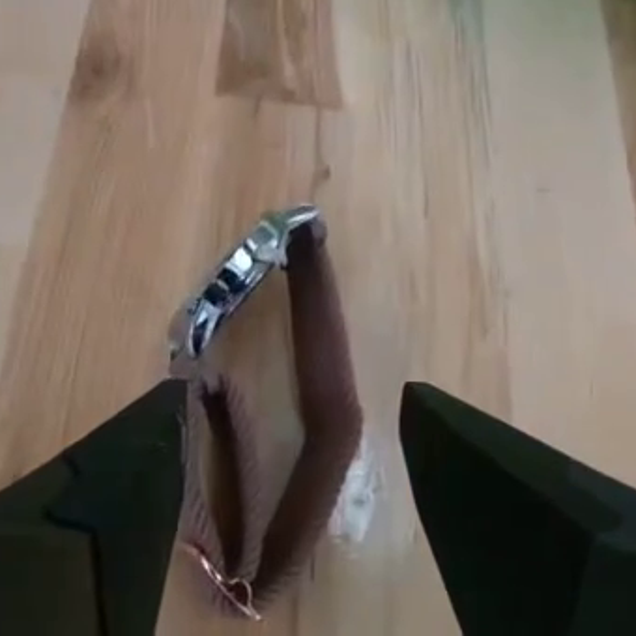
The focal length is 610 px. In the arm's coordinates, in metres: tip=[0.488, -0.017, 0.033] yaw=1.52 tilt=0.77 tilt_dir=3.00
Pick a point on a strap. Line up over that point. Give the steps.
Strap: pixel (251, 552)
Spot straight below the gripper: (268, 446)
Gap right in the picture ≈ -0.005 m
Gap up in the picture ≈ -0.024 m
Picture right, in the arm's axes = (cos(yaw), sin(yaw)) = (cos(1.52), sin(1.52)) = (0.051, 0.999)
Picture up, in the arm's axes = (-sin(yaw), cos(yaw)) = (-0.999, 0.051)
Move = gap right × picture right + gap up × picture up = -0.005 × (0.051, 0.999) + (-0.024) × (-0.999, 0.051) = (0.024, -0.006) m
Goal = tip + move = (0.488, -0.017) + (0.024, -0.006) = (0.512, -0.023) m
Distance to move = √(0.024² + (-0.006)²) = 0.025 m
Lined up before moving (within 0.02 m)? 0.025 ≥ 0.02, so no
